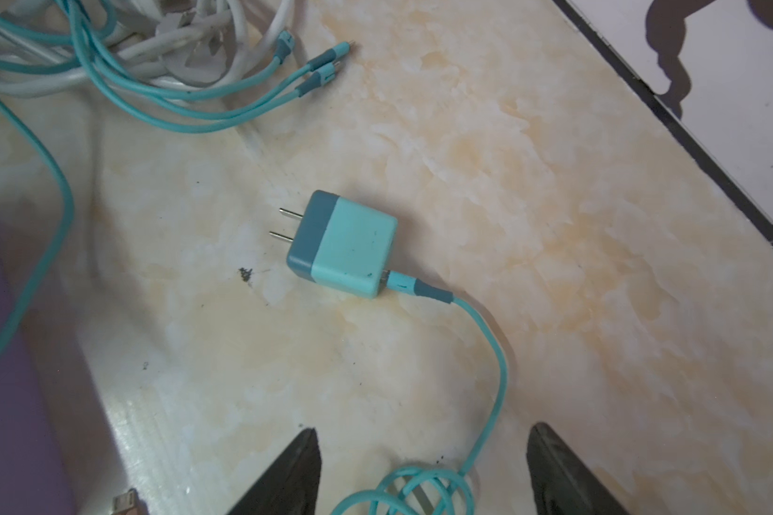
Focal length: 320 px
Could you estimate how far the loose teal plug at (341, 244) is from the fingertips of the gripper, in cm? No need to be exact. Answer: 9 cm
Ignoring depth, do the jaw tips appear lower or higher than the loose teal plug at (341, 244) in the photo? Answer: lower
